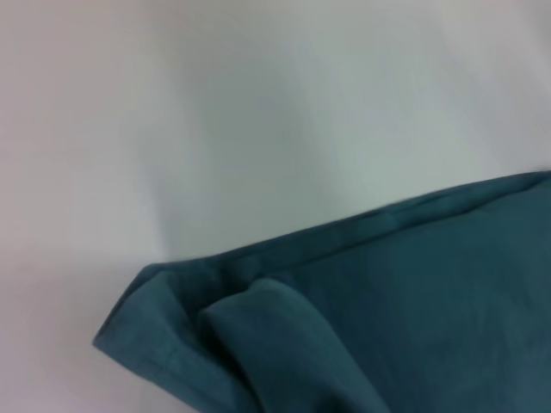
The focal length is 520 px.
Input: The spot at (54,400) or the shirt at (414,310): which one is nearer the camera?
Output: spot at (54,400)
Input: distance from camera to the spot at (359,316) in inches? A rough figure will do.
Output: 14
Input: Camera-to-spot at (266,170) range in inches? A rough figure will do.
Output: 14
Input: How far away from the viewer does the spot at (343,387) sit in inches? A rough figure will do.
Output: 12
